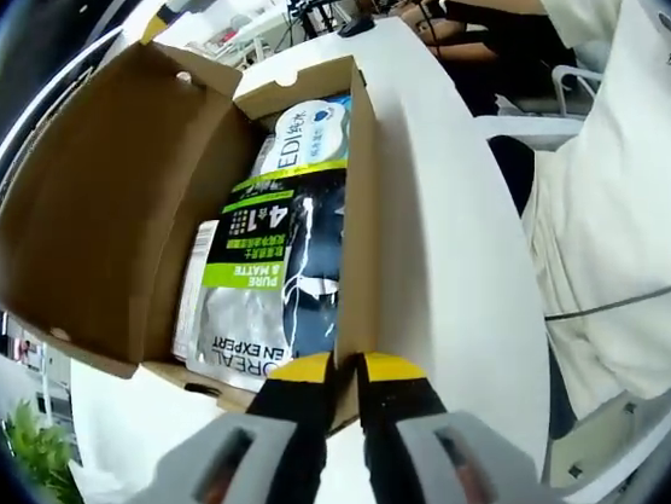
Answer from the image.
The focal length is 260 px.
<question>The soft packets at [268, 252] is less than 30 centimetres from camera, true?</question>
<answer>Yes</answer>
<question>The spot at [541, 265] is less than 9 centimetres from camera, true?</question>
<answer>No</answer>
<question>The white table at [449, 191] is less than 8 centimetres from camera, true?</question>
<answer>No</answer>
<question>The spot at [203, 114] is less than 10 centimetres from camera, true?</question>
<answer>No</answer>
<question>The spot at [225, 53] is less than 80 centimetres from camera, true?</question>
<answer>No</answer>
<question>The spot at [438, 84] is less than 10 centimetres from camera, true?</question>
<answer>No</answer>
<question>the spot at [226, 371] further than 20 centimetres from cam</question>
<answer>No</answer>
